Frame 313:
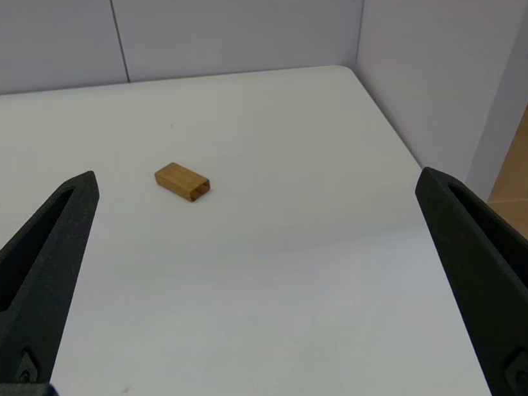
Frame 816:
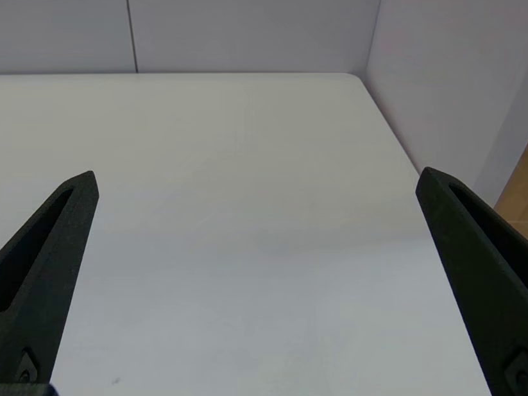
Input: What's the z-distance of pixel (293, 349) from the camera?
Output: 29.4 cm
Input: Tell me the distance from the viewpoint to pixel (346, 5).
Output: 62.3 cm
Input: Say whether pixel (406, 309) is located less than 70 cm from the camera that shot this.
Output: Yes
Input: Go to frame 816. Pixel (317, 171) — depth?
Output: 46.8 cm
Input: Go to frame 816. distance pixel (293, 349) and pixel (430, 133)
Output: 28.4 cm
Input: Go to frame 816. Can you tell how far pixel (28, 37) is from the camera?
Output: 60.4 cm
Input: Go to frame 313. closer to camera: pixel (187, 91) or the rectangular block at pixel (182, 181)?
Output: The rectangular block at pixel (182, 181)
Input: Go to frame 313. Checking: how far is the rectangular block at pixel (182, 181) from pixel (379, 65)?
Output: 33.2 cm
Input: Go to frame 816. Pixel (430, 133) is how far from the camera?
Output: 45.7 cm
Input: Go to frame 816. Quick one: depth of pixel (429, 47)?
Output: 46.4 cm
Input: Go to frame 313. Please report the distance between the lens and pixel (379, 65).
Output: 58.5 cm
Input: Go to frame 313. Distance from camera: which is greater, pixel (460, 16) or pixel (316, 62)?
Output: Pixel (316, 62)
